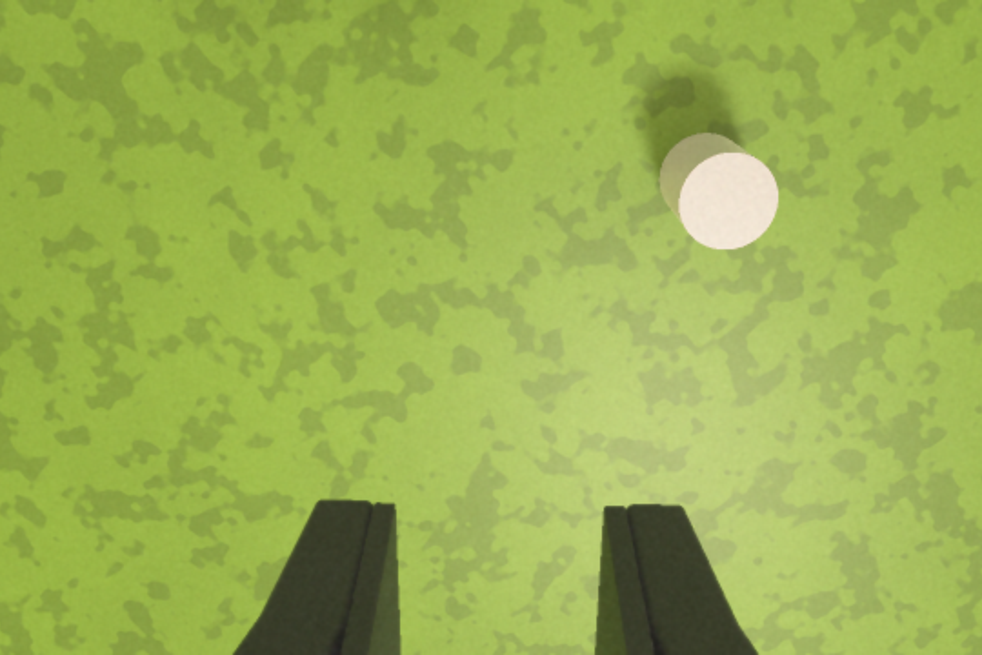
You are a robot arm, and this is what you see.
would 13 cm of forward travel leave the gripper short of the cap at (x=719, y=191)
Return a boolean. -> False
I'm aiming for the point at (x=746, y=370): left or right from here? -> Right.
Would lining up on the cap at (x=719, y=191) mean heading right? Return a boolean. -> True
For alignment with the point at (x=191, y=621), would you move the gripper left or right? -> Left.
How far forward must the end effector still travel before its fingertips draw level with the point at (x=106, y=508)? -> 11.4 cm.
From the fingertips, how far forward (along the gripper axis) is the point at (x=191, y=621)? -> 11.2 cm.
